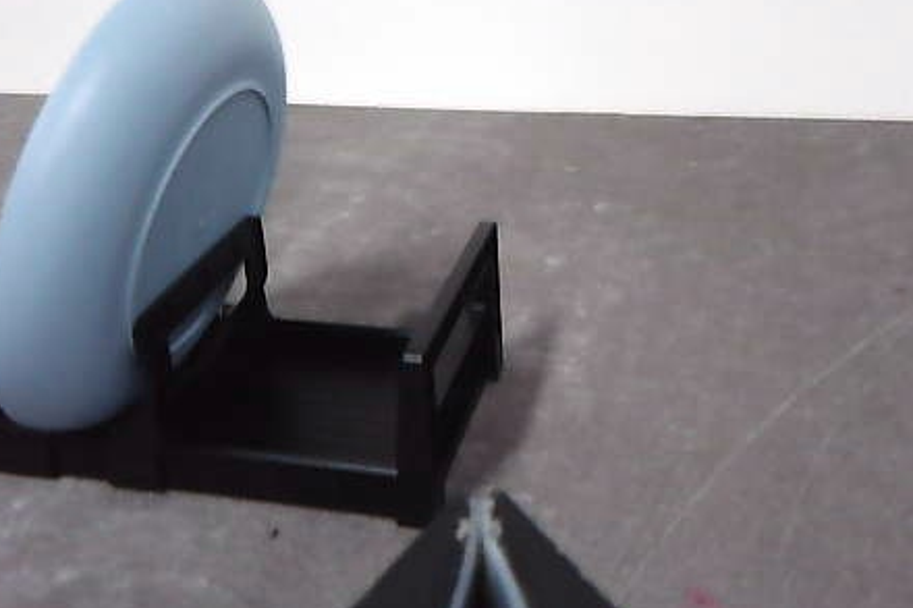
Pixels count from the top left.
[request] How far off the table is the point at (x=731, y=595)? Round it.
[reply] about 0cm
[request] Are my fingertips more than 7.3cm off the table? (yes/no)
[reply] yes
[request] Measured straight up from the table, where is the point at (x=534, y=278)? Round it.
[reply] about 0cm
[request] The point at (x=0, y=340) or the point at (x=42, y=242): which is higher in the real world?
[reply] the point at (x=42, y=242)
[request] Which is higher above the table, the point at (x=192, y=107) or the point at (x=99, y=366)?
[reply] the point at (x=192, y=107)
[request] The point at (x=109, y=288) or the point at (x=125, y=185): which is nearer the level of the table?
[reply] the point at (x=109, y=288)
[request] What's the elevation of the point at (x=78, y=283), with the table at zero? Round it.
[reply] about 11cm
